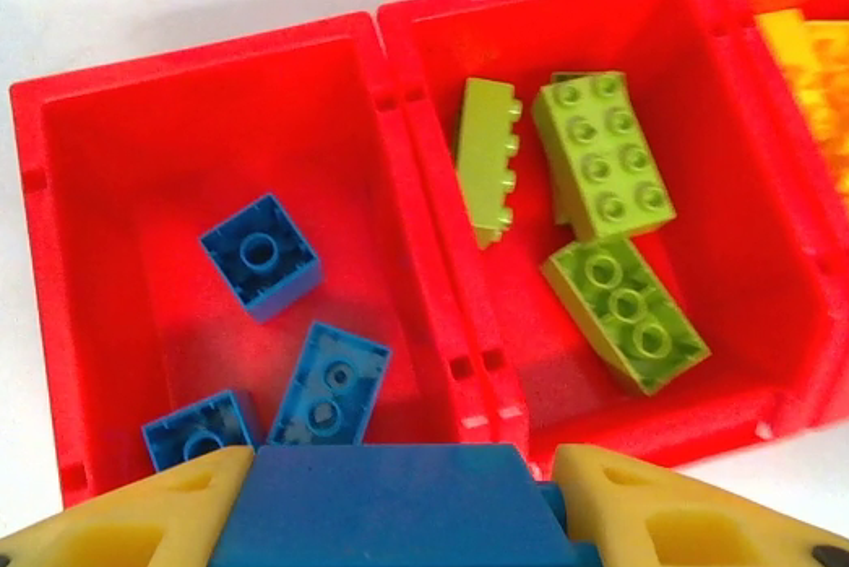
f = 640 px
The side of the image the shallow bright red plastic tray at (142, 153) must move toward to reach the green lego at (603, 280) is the right.
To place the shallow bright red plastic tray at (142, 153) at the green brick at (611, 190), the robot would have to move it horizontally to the right in the image.
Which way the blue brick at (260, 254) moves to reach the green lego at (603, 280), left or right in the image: right.
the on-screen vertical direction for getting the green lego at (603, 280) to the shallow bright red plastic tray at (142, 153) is up
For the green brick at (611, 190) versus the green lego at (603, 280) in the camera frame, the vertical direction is up.
